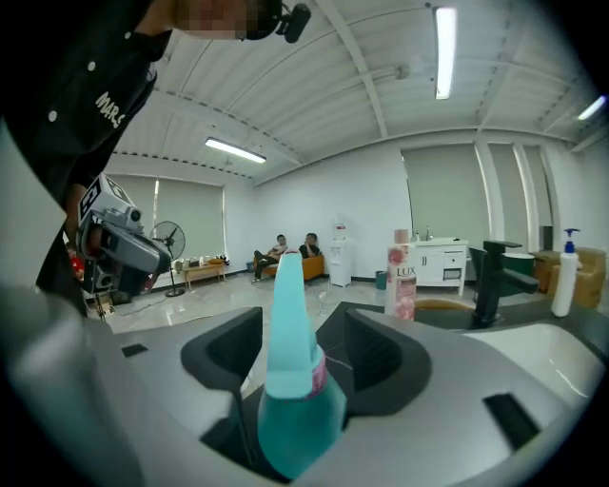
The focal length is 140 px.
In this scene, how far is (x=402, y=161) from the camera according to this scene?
214.1 cm

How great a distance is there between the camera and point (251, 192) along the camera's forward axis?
13.994 feet

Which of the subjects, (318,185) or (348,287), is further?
(318,185)

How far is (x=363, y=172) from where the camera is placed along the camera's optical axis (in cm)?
256.9

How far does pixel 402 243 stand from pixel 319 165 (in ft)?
10.892

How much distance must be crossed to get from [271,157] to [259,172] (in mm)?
955

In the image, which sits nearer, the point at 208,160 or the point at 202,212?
the point at 208,160

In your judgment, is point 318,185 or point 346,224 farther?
point 318,185

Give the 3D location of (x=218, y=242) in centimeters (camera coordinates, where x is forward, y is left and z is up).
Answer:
(359.4, 238.2, -1.8)

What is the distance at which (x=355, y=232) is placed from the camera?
273.3 cm

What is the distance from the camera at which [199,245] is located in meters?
3.208

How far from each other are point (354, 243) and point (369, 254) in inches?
14.55

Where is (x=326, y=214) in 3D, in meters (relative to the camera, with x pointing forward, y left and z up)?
(3.066, -0.467, 0.586)

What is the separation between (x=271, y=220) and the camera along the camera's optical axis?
4038 mm

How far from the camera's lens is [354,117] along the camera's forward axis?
1.864 meters

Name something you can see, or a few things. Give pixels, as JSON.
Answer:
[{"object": "bottle", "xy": [285, 285]}]

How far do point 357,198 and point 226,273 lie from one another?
3.767 m

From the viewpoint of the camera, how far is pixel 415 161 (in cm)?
204.5
